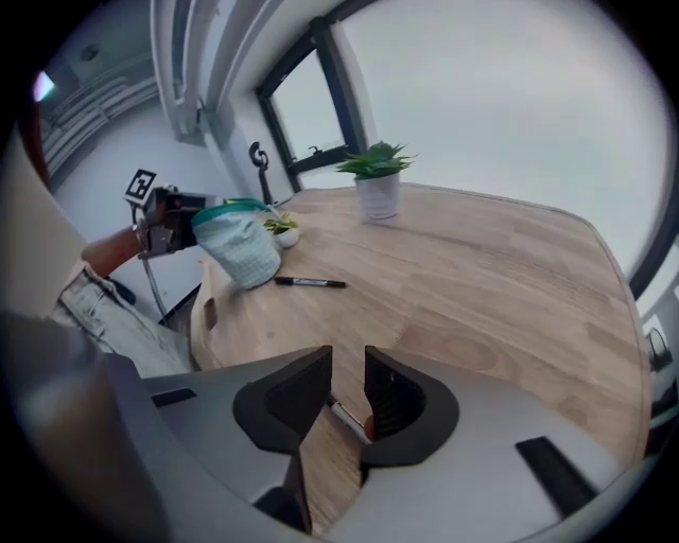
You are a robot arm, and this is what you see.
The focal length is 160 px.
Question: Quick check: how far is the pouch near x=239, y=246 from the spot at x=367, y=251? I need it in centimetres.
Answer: 22.4

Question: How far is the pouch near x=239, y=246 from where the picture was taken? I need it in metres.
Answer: 0.242

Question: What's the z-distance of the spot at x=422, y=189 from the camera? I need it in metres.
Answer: 0.461

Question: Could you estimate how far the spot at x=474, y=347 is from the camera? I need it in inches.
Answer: 4.8

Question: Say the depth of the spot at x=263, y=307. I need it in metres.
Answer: 0.244

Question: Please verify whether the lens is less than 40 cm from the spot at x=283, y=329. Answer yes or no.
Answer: Yes.

